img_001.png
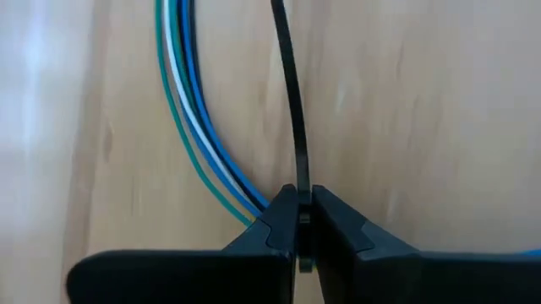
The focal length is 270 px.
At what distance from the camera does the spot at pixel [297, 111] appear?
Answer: Roughly 4.6 inches.
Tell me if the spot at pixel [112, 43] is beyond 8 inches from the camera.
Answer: no
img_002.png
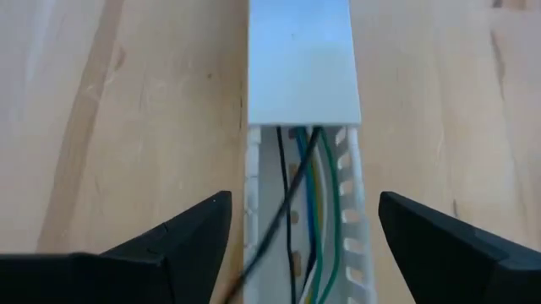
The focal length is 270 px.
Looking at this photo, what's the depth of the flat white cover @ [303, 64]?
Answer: About 5.0 inches.
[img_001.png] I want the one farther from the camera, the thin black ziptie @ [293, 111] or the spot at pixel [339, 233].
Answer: Farther: the thin black ziptie @ [293, 111]
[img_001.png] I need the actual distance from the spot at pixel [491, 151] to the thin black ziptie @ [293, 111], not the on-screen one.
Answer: Estimated: 3.0 inches.
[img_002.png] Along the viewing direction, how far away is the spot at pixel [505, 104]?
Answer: 7.6 inches or so.
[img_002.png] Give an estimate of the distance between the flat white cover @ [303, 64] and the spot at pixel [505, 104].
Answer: Close to 6.5 inches.
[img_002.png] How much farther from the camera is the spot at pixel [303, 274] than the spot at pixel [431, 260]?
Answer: 3.4 inches.
